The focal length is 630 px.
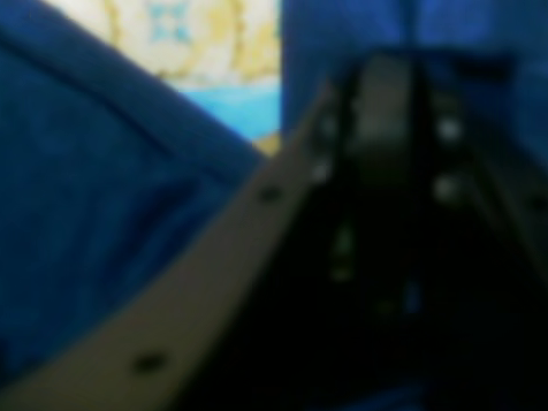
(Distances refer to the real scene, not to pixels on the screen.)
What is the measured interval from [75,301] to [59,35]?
57mm

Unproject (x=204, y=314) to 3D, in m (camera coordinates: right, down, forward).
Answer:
(-0.006, 0.011, 0.068)

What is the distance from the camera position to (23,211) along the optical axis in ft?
0.475

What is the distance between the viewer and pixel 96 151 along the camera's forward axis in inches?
5.50

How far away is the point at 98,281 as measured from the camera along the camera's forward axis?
14.6 cm

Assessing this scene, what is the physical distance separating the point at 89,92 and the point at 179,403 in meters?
0.096

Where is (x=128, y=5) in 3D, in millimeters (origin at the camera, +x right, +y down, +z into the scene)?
(-32, -45, 147)

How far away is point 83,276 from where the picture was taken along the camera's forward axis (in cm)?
14.6

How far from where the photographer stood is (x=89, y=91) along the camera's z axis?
140 millimetres

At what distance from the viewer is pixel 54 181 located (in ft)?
0.466

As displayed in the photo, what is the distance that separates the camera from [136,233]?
14.2 cm

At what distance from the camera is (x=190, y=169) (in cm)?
13.8

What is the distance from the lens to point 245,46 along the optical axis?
0.474ft

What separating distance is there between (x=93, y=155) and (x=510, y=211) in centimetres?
9.1

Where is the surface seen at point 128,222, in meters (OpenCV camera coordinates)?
(-0.029, 0.003, 0.142)
